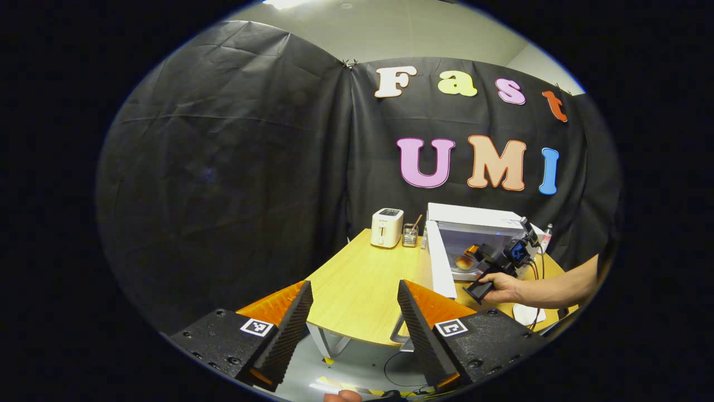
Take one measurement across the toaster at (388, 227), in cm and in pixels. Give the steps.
Physical size ≈ 13.5 cm
Opposite edges: (371, 226), (401, 229)
Apparent size = √((401 − 371)² + (229 − 226)²) = 30 px
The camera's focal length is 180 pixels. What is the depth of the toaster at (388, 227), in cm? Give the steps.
Depth = focal length × physical size / apparent size = 180 × 13.5 / 30 = 81.0 cm
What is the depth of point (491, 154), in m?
0.67
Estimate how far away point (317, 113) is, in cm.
75.2
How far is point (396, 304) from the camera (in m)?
0.41
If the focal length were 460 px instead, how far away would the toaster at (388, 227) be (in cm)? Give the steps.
Depth = focal length × physical size / apparent size = 460 × 13.5 / 30 = 207.0 cm
